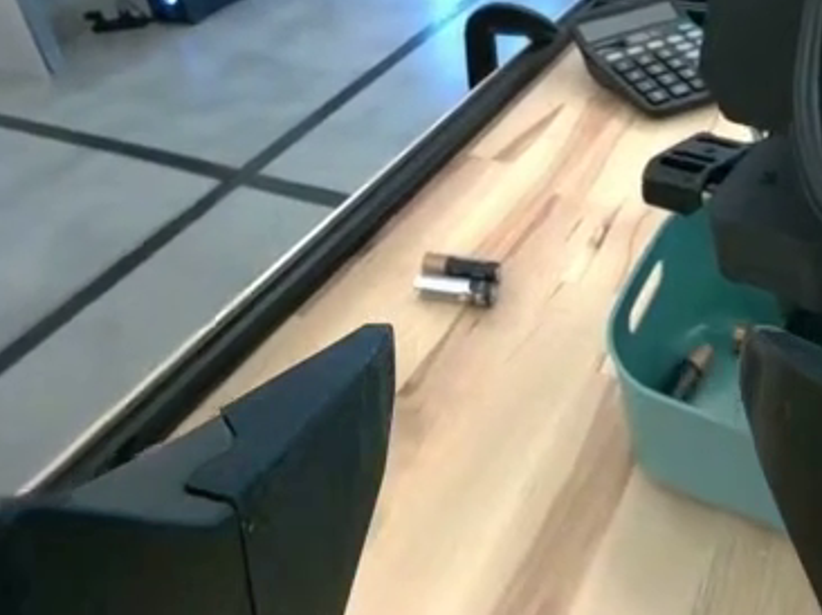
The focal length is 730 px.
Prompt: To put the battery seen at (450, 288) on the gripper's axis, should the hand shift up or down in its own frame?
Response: Down.

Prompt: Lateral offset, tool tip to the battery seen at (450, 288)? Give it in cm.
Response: Left 4.7 cm.

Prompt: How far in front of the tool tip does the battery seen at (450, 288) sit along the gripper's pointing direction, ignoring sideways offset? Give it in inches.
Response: 12.0 in.

